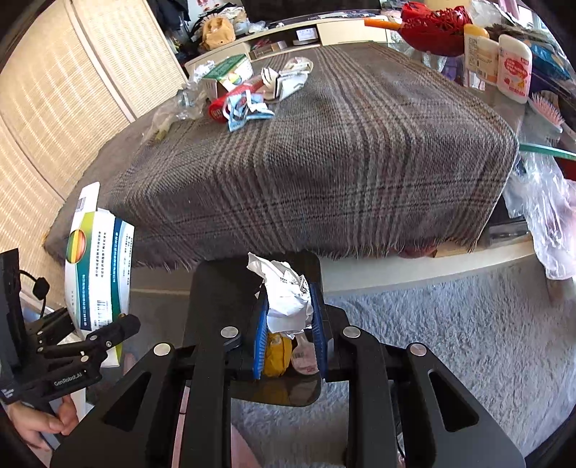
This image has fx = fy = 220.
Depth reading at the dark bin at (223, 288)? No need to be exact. 29 cm
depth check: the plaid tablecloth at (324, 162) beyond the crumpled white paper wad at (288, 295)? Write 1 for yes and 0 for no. 1
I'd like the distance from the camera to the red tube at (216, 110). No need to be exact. 21 cm
